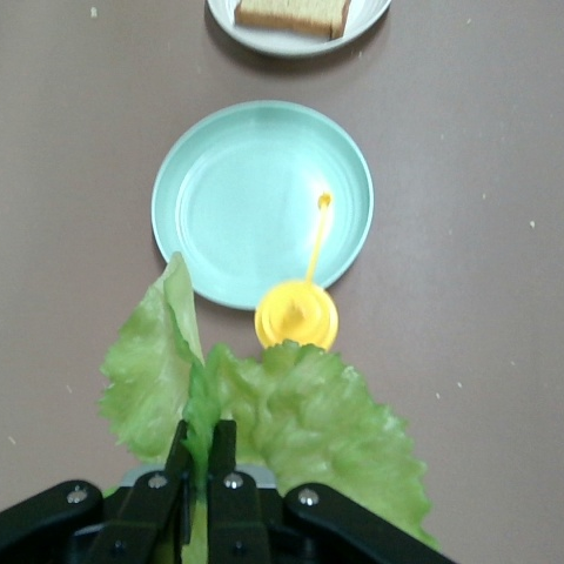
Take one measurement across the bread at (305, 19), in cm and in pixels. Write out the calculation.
True span ~ 11.1 cm
Edges: (235, 19), (346, 19)
Apparent span = 346 - 235 = 111 px
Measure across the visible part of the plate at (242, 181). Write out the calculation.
True span ~ 19.7 cm
Edges: (154, 233), (368, 170)
Apparent span = sqrt((368 - 154)**2 + (233 - 170)**2) = 223 px
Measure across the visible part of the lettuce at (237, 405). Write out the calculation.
True span ~ 12.6 cm
Edges: (120, 332), (421, 522)
Apparent span = sqrt((421 - 120)**2 + (522 - 332)**2) = 356 px
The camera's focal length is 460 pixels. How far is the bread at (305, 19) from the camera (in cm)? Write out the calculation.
Depth = focal length * true span / apparent span = 460 * 11.1 / 111 = 46.0 cm
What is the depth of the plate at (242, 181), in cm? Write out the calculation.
Depth = focal length * true span / apparent span = 460 * 19.7 / 223 = 40.6 cm
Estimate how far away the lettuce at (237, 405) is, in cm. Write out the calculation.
Depth = focal length * true span / apparent span = 460 * 12.6 / 356 = 16.3 cm
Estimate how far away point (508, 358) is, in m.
0.363
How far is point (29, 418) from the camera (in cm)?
40.0
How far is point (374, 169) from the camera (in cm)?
42.0
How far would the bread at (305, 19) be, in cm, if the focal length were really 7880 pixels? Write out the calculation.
Depth = focal length * true span / apparent span = 7880 * 11.1 / 111 = 788.0 cm
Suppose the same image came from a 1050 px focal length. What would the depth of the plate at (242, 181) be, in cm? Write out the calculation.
Depth = focal length * true span / apparent span = 1050 * 19.7 / 223 = 92.8 cm
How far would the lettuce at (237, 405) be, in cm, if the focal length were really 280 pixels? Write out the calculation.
Depth = focal length * true span / apparent span = 280 * 12.6 / 356 = 9.9 cm
